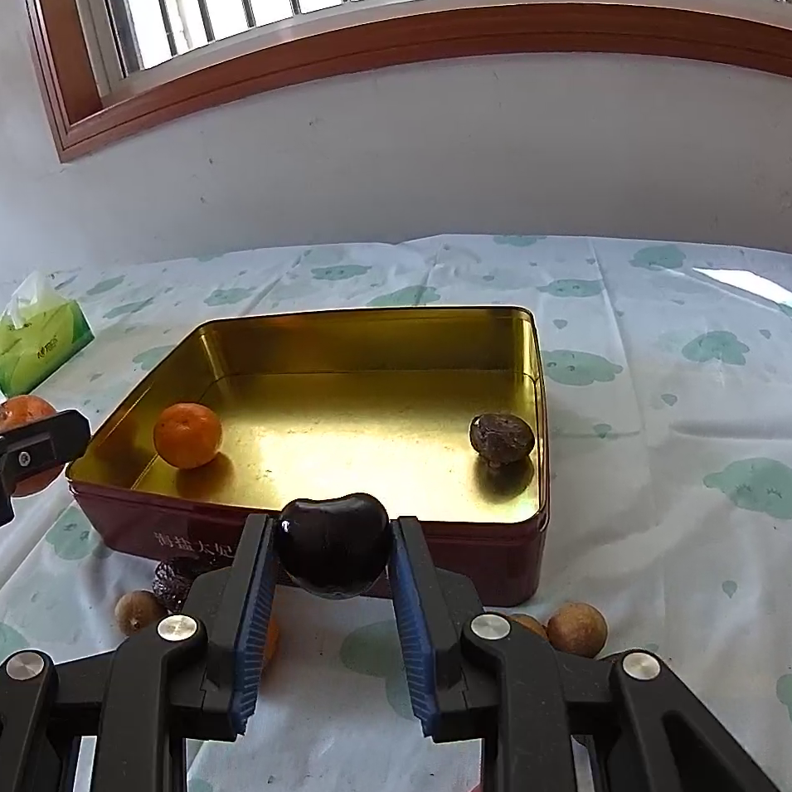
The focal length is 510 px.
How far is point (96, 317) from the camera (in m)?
0.597
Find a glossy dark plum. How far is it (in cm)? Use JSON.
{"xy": [332, 556], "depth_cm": 10.9}
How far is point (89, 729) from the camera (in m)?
0.064
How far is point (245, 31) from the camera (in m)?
0.713
